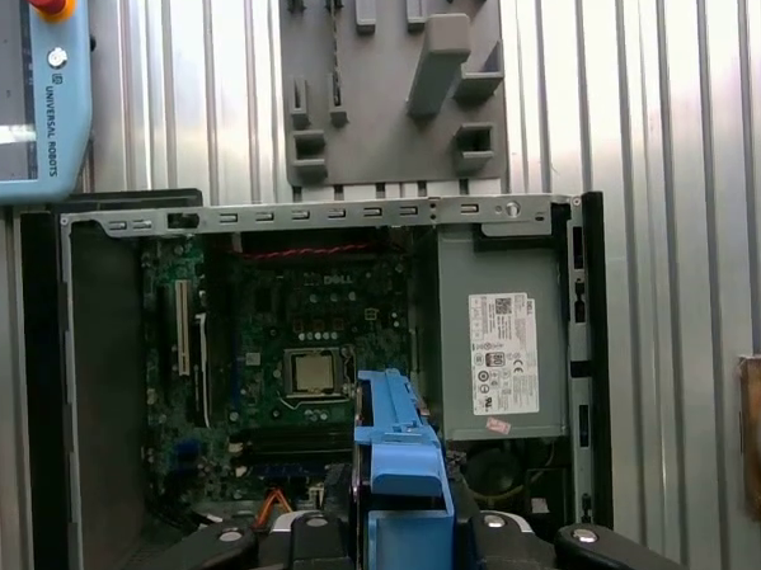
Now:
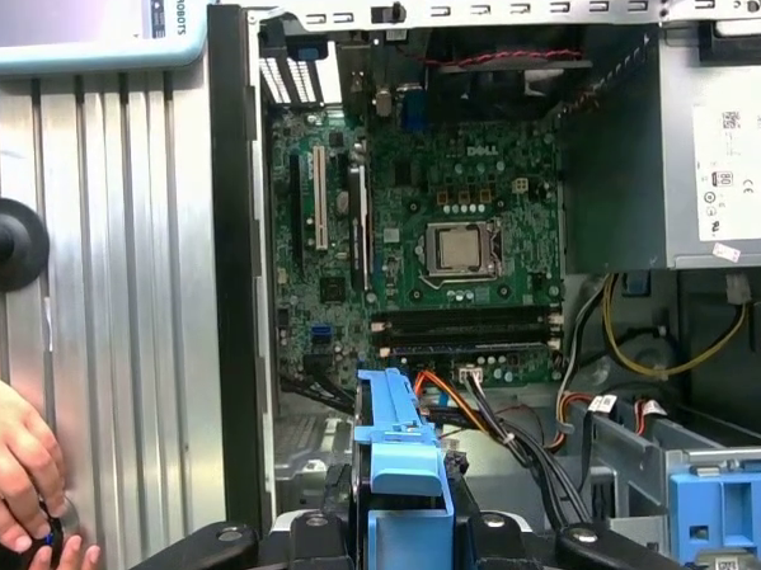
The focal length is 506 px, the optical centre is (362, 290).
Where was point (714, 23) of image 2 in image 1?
[479, 225]
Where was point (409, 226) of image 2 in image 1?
[269, 350]
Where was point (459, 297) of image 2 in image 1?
[315, 417]
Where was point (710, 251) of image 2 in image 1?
[484, 425]
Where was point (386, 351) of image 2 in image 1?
[243, 470]
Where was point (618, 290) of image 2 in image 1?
hidden
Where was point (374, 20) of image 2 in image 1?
[169, 226]
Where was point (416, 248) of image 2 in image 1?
[274, 371]
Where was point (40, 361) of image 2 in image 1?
out of view
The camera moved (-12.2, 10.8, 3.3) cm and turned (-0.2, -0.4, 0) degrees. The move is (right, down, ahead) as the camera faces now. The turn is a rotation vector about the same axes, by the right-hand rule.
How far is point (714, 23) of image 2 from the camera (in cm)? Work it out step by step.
Same point in image 1: (479, 225)
Lens distortion: small
With the camera's turn undone = (479, 225) rotated by (0.2, 0.4, 0) degrees = (483, 223)
Shift in x = 483 - 714 = -231 px
Pixels from centre = 483 - 362 = 121 px
Depth = (focal length * move right - pixels from centre * move ahead) / shift = (506 * (-12.2) - 121 * 3.3) / (-231) = (-6173.2 - 399.3) / (-231) = -6572.5 / (-231) = 28.5 cm
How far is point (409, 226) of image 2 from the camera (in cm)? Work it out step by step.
Same point in image 1: (269, 350)
Lens distortion: small
With the camera's turn undone = (269, 350) rotated by (0.2, 0.4, 0) degrees = (273, 348)
Shift in x = 273 - 409 = -136 px
Pixels from centre = 273 - 362 = -89 px
Depth = (focal length * move right - pixels from centre * move ahead) / shift = (506 * (-12.2) - (-89) * 3.3) / (-136) = (-6173.2 - (-293.7)) / (-136) = -5879.5 / (-136) = 43.2 cm
